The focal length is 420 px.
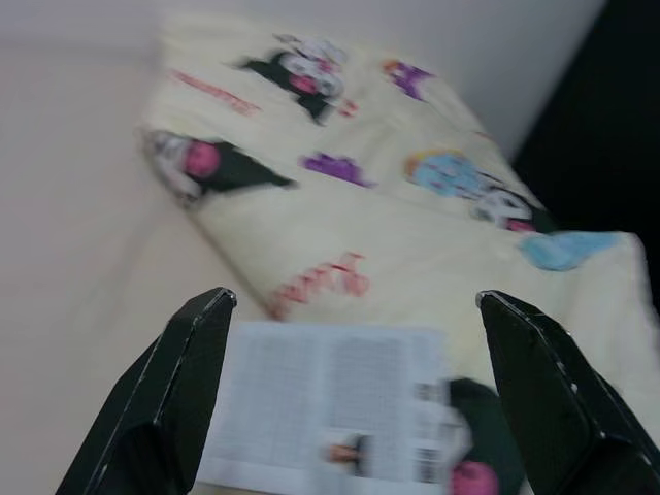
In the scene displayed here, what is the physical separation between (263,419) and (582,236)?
15.21 inches

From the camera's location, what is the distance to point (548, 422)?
0.076 m

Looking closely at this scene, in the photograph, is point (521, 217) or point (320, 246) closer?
point (320, 246)

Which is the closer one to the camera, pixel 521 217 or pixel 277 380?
pixel 277 380

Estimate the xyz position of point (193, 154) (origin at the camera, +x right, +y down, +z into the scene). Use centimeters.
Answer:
(-16.2, -10.6, 48.4)

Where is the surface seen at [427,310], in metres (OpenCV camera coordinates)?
(0.092, 0.064, 0.410)

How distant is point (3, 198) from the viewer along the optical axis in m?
0.489

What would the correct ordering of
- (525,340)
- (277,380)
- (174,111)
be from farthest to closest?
1. (174,111)
2. (277,380)
3. (525,340)

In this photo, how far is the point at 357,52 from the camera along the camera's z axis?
863 mm

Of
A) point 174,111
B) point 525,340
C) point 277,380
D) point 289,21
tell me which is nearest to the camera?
point 525,340

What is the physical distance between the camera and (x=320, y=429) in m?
0.354

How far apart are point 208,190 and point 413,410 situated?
31.7 cm

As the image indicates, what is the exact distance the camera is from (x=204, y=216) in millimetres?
487

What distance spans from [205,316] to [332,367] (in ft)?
1.014

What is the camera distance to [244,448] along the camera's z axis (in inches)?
13.77

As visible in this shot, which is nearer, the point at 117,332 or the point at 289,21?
the point at 117,332

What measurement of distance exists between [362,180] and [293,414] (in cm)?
33.9

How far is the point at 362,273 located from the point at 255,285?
0.118 metres

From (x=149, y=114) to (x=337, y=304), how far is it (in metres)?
0.395

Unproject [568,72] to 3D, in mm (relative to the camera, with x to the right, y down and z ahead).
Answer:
(545, -401, 963)

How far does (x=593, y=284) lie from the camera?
41.0 centimetres

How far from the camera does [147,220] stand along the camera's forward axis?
1.683 feet

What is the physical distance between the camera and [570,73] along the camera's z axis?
3.147 feet
